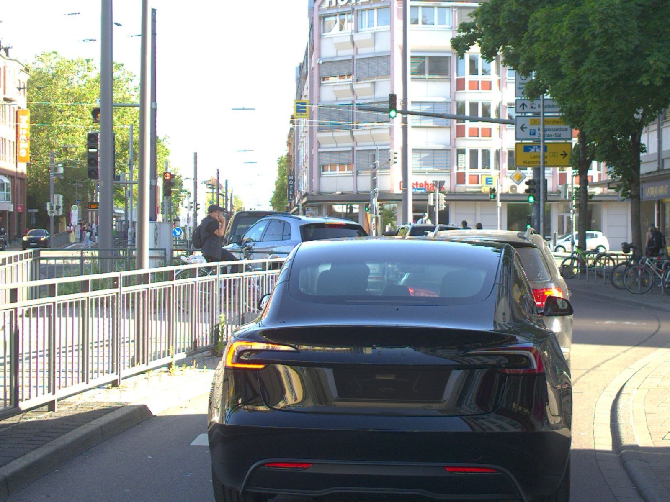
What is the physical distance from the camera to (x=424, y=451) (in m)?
6.56

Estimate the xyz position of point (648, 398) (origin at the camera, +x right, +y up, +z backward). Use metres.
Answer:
(2.76, -1.29, -12.64)

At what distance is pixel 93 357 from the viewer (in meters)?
10.9

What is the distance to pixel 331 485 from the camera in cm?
659

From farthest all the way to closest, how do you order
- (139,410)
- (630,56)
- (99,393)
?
(630,56) > (99,393) > (139,410)

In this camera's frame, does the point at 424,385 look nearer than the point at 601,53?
Yes

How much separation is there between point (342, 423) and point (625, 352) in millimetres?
10894

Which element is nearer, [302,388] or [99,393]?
[302,388]

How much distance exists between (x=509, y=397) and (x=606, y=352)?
10.6 metres

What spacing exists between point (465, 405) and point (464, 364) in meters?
0.18

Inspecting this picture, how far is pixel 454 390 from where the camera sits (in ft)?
21.7

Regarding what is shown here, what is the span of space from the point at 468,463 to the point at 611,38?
869 inches

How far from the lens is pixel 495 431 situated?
22.0 ft

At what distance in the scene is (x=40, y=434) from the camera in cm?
954

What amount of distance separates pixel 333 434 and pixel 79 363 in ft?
14.5

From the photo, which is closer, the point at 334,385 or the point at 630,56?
the point at 334,385

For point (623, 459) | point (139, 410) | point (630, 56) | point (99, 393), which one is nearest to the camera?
point (623, 459)

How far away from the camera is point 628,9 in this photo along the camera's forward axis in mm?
26955

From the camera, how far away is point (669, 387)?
13.5 meters

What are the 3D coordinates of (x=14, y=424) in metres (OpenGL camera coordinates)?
(-2.23, -1.20, -9.99)

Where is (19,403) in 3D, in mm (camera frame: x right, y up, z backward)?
(-2118, -1017, -9632)

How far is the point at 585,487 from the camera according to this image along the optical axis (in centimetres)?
789

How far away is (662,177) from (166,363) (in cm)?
3534
